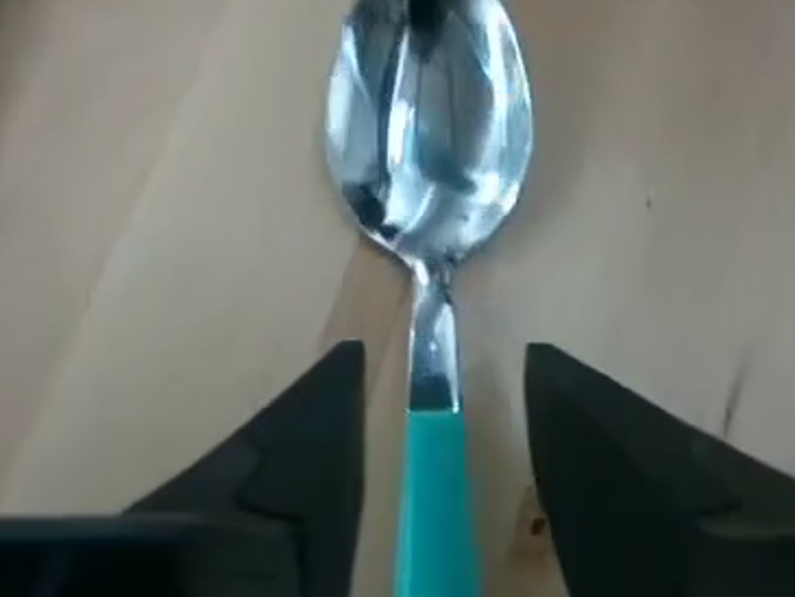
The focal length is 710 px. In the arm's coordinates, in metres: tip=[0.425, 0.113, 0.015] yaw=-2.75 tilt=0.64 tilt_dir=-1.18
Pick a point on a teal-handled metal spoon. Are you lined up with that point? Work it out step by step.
Teal-handled metal spoon: at (423, 177)
Spot straight below the gripper: (441, 381)
Offset right in the picture ≈ -0.003 m
Offset up in the picture ≈ 0.035 m
Picture right, in the arm's axes = (cos(yaw), sin(yaw)) = (cos(-2.75), sin(-2.75)) = (-0.924, -0.382)
Picture up, in the arm's axes = (-sin(yaw), cos(yaw)) = (0.382, -0.924)
Move = offset right × picture right + offset up × picture up = -0.003 × (-0.924, -0.382) + 0.035 × (0.382, -0.924) = (0.016, -0.031) m
Target = tip + move = (0.425, 0.113) + (0.016, -0.031) = (0.441, 0.082) m
Distance to move = √(0.016² + (-0.031)²) = 0.035 m
Lined up (within 0.02 m)? 0.035 ≥ 0.02, so no
